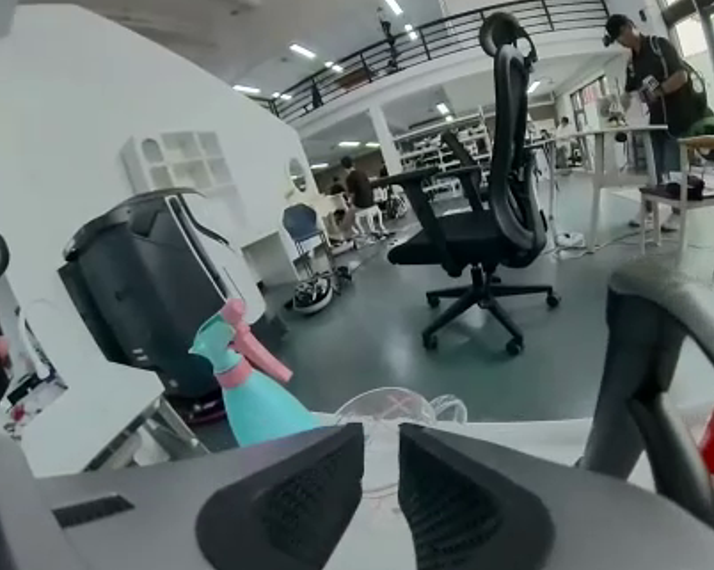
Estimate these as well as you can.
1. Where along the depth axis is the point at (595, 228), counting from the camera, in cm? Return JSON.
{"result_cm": 125.5}
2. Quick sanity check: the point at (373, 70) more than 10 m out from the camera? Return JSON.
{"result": false}
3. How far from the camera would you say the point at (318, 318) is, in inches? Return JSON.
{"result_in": 72.2}
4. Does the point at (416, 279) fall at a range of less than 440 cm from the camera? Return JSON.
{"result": true}
